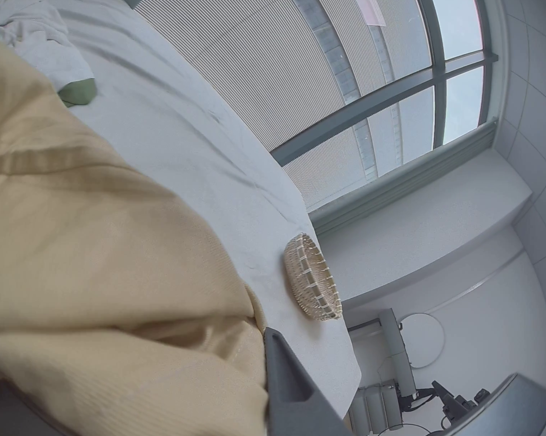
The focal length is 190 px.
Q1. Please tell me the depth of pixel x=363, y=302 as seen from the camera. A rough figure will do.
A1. 199 cm

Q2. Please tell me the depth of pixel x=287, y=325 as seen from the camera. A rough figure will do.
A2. 35 cm

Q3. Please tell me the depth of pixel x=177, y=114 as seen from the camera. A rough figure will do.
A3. 37 cm

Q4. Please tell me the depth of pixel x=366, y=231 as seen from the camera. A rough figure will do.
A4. 188 cm

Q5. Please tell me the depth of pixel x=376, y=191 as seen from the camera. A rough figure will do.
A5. 170 cm

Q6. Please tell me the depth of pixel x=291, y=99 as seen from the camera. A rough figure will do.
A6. 116 cm

